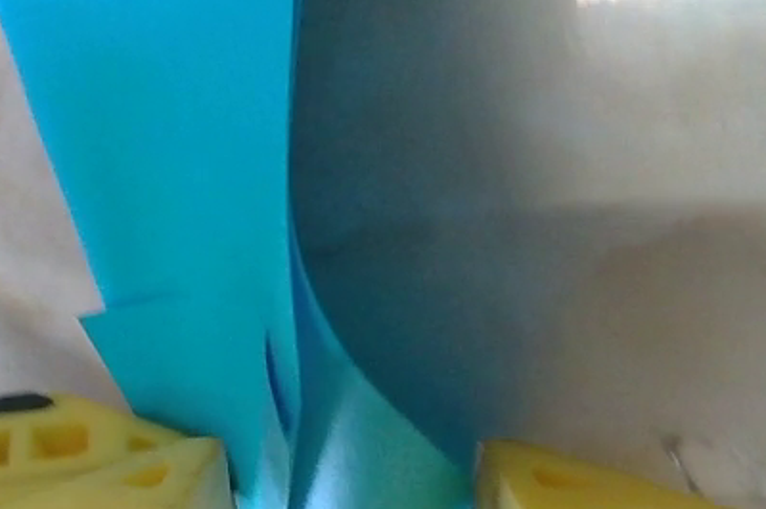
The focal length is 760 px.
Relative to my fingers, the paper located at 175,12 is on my left.
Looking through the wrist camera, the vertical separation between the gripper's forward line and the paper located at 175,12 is 5 cm up.
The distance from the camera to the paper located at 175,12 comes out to 11 cm.
